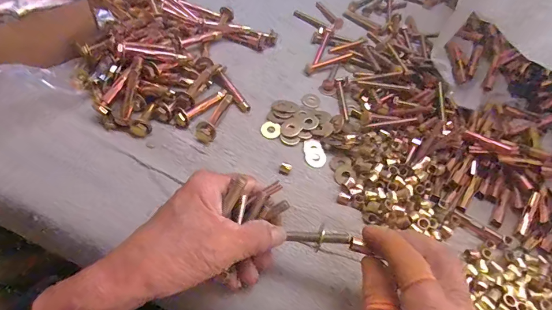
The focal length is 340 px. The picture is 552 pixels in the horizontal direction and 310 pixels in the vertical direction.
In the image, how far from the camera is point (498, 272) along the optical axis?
0.280 m

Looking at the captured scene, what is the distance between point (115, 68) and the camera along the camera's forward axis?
32.7 centimetres

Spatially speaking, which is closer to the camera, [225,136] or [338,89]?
[225,136]

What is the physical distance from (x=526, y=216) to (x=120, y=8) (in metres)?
0.472

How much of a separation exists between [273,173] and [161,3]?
0.814ft

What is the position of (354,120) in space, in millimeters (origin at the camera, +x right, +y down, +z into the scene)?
(88, -39, 374)

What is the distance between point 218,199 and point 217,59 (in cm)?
22.3

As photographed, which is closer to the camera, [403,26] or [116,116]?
[116,116]

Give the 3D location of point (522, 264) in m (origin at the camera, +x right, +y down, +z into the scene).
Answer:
(0.210, 0.094, 0.286)

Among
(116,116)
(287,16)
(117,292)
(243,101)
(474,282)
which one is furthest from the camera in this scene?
(287,16)

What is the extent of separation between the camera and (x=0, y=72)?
285 mm

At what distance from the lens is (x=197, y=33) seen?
40.3cm

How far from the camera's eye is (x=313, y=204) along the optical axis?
30.3 centimetres

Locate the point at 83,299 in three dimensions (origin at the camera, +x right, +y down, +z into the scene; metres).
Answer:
(-0.111, 0.083, 0.192)

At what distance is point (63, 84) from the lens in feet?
1.041

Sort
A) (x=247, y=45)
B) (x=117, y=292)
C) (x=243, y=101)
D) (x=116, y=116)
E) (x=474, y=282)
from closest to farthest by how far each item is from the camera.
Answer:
(x=117, y=292) < (x=474, y=282) < (x=116, y=116) < (x=243, y=101) < (x=247, y=45)

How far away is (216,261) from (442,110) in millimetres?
283

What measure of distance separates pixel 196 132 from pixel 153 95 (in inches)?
2.22

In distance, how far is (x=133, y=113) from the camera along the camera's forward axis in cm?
32.1

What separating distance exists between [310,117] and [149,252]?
0.219 metres

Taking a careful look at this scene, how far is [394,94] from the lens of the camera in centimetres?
38.0

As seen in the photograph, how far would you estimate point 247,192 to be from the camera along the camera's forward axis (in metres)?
0.239

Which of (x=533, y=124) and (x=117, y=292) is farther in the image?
(x=533, y=124)
